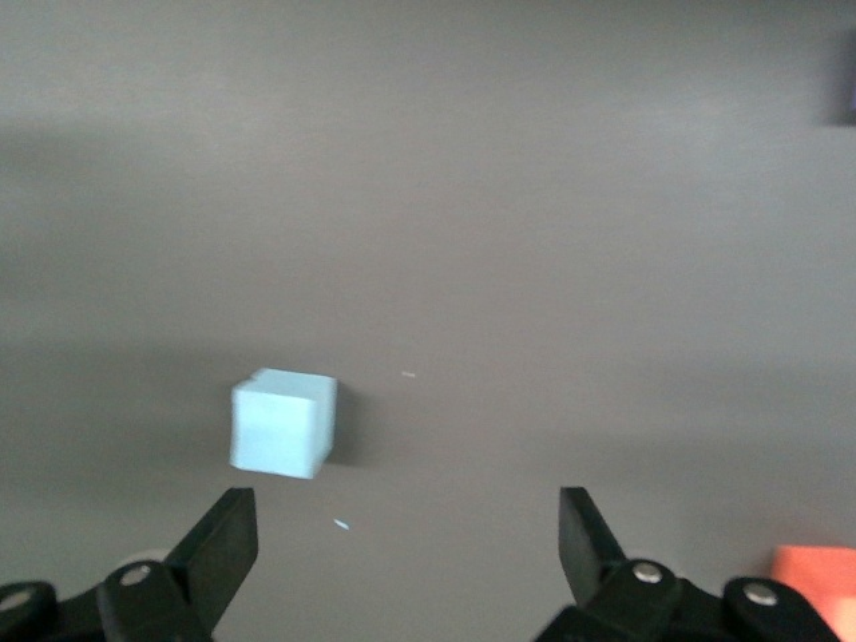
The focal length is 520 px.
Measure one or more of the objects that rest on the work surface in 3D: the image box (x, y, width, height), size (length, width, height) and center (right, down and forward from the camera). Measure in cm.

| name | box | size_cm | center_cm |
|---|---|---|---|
| light blue cube | [231, 369, 106, 110] | [6.6, 6.5, 6.1] | [-10.8, 7.4, 40.3] |

